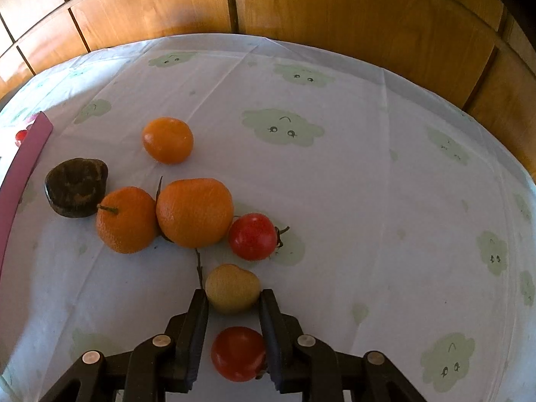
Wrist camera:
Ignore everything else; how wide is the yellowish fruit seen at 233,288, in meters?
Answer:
Approximately 0.027 m
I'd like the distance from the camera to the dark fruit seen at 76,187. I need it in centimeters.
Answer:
Approximately 13.2 cm
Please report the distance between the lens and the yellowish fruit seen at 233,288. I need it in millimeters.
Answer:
Approximately 105 mm
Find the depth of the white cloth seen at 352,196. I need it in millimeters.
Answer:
Approximately 142 mm
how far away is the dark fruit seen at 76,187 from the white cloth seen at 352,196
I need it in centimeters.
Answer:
Approximately 18.7 cm
